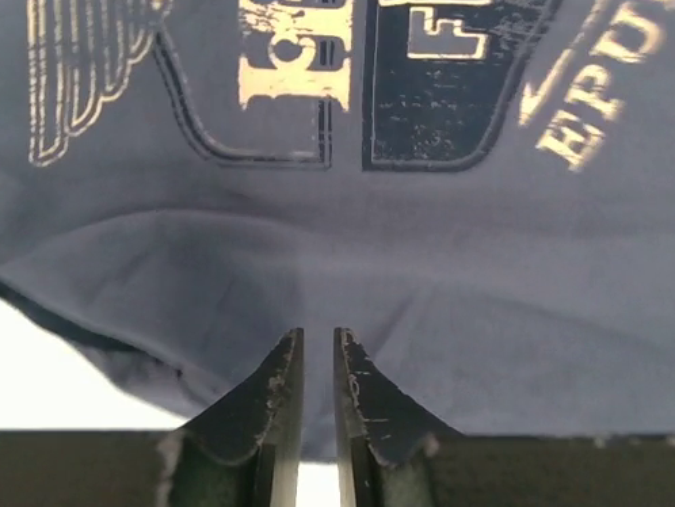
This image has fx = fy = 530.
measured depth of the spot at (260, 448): 69 mm
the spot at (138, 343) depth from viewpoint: 176 mm
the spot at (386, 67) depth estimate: 179 mm
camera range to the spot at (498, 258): 186 mm
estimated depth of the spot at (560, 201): 186 mm
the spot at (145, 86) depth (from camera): 174 mm
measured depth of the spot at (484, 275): 187 mm
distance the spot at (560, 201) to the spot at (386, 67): 75 mm
